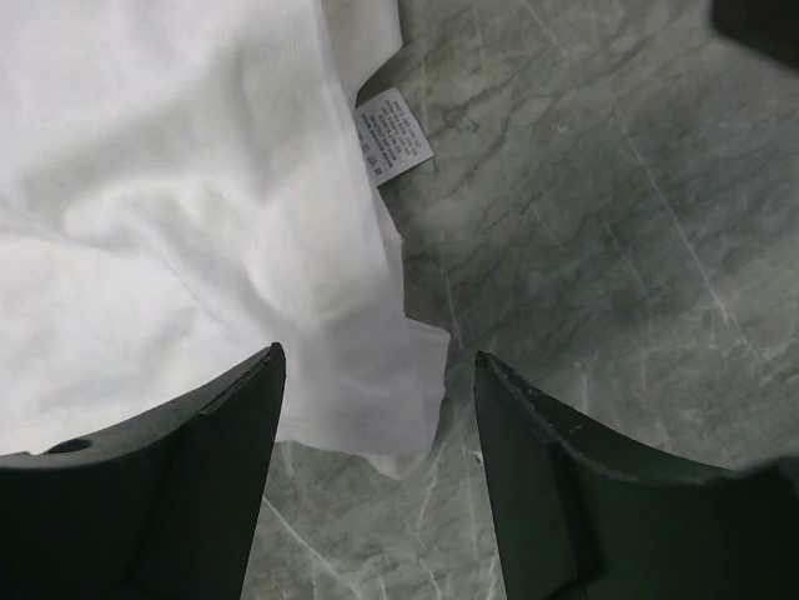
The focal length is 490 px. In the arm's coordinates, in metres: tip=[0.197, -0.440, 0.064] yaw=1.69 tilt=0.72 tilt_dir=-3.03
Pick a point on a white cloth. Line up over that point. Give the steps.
White cloth: pixel (195, 219)
Going straight down, the gripper lands at: (381, 342)
Error right in the image ≈ -0.061 m
Error up in the image ≈ 0.042 m
Image right, in the arm's axes = (cos(yaw), sin(yaw)) = (cos(1.69), sin(1.69)) = (-0.119, 0.993)
Image up, in the arm's axes = (-sin(yaw), cos(yaw)) = (-0.993, -0.119)
Move = error right · image right + error up · image up = -0.061 · (-0.119, 0.993) + 0.042 · (-0.993, -0.119) = (-0.034, -0.066) m
New position = tip + move = (0.197, -0.440) + (-0.034, -0.066) = (0.163, -0.506) m
Length of the move = √((-0.034)² + (-0.066)²) = 0.074 m
Already lined up (within 0.02 m)? 0.074 ≥ 0.02, so no
